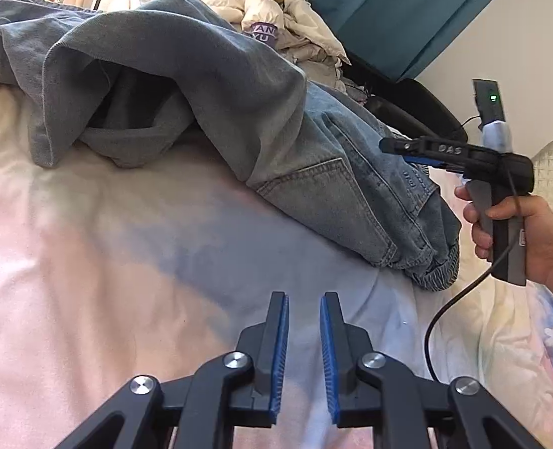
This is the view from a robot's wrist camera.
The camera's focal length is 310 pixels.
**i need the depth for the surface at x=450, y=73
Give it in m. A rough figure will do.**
1.43

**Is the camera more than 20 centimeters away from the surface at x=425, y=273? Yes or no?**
Yes

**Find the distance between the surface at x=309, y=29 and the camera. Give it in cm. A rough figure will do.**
87

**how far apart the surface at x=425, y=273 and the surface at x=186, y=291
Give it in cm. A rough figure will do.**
29

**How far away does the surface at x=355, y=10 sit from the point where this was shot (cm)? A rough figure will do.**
119

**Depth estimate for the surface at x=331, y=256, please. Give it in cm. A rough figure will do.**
31

